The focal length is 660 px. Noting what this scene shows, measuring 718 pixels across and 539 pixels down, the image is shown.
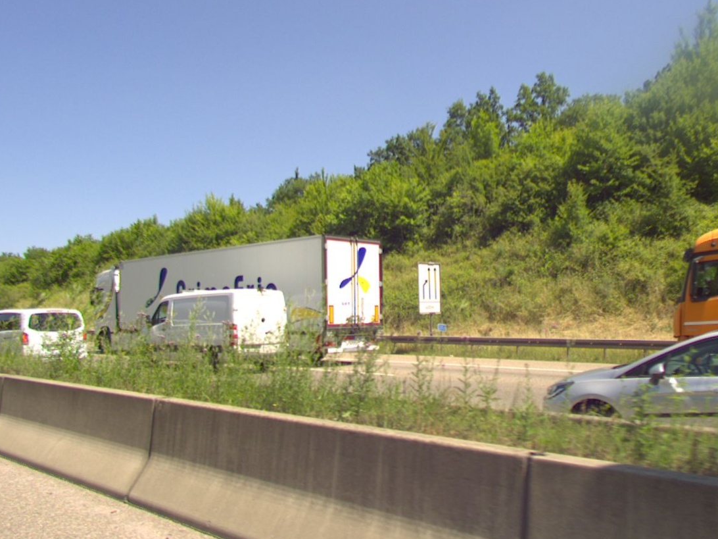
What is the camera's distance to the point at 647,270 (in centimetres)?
2633

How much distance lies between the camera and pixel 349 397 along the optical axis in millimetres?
13373

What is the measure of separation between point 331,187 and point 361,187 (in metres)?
10.4

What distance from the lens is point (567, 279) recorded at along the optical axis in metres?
29.7

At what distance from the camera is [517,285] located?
30159mm

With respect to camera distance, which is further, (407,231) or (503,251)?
(407,231)

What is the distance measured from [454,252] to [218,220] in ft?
89.5

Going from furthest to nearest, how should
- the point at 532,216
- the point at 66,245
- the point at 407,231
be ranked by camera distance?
the point at 66,245 → the point at 407,231 → the point at 532,216

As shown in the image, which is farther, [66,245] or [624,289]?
[66,245]

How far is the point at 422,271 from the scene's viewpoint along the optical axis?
2632 cm

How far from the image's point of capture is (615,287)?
26299mm

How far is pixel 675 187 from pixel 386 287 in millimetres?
15977

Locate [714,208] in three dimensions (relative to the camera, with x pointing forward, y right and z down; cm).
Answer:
(2994, 1663, -276)

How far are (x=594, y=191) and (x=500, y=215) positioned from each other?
5937 millimetres

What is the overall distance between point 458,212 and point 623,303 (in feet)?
49.9

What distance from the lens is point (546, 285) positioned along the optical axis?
29.9 metres

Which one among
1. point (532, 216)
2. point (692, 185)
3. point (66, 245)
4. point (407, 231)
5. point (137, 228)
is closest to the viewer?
point (692, 185)

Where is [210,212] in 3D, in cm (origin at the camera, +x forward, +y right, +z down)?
(5965, -1309, -487)

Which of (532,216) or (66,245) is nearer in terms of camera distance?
(532,216)

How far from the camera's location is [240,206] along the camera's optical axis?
6183 centimetres

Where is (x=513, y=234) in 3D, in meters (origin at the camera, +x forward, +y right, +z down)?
(35.58, 8.53, -1.84)

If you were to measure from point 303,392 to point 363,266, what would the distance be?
283 inches

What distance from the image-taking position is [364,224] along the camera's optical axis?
42.3m
